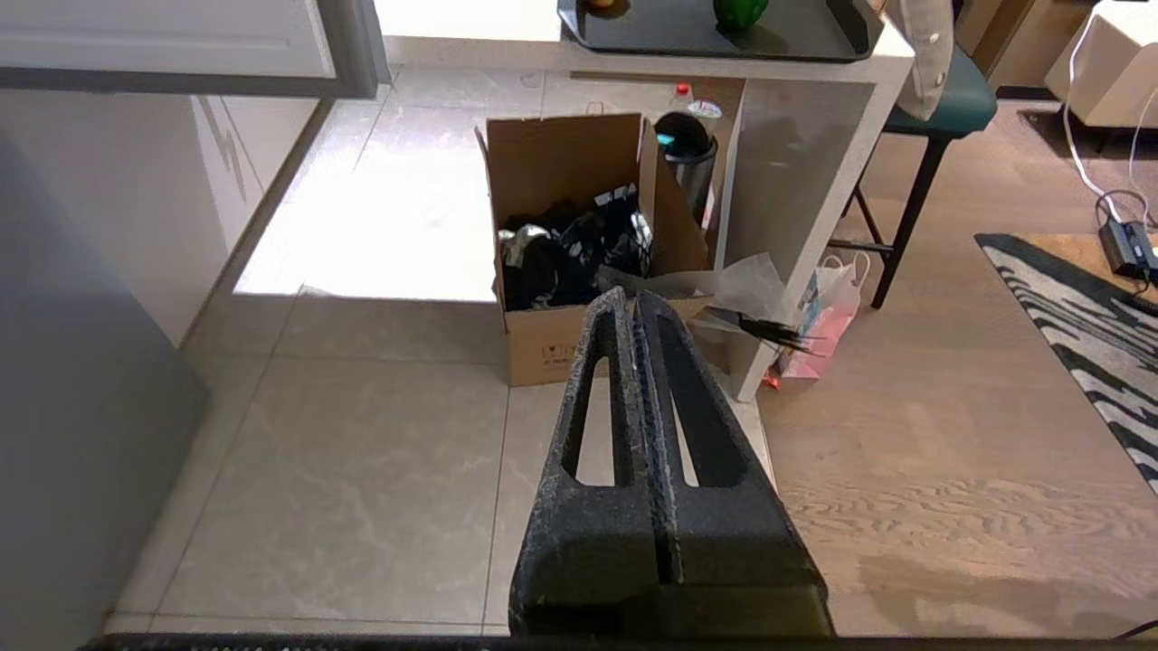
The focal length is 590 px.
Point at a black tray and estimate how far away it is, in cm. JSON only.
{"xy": [810, 30], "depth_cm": 77.0}
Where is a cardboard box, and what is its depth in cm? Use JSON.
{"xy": [561, 159], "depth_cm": 149.8}
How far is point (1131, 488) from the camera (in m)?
1.29
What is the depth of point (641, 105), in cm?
221.2
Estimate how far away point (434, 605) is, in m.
1.08
